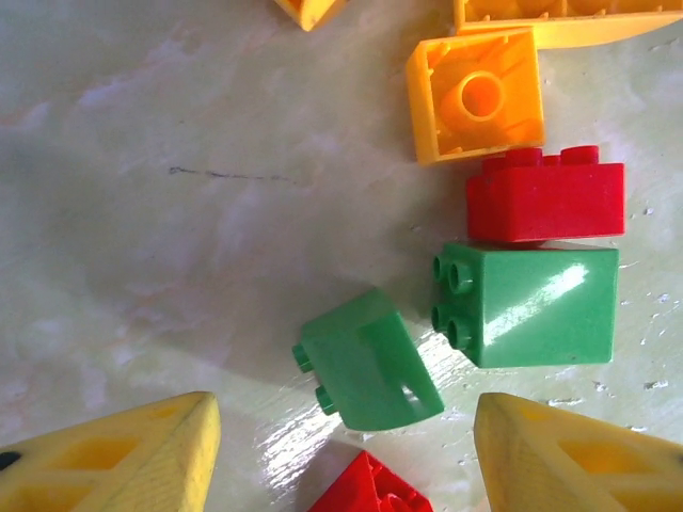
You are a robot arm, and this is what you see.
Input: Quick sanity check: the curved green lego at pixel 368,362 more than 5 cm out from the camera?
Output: yes
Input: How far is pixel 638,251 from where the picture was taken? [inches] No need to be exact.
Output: 6 in
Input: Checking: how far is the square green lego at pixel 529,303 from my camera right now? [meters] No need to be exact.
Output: 0.11 m
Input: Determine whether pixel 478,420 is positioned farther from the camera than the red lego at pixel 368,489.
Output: no
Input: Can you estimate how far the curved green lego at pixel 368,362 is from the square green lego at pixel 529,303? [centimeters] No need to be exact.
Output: 5 cm
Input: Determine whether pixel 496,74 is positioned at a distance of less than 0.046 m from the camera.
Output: no
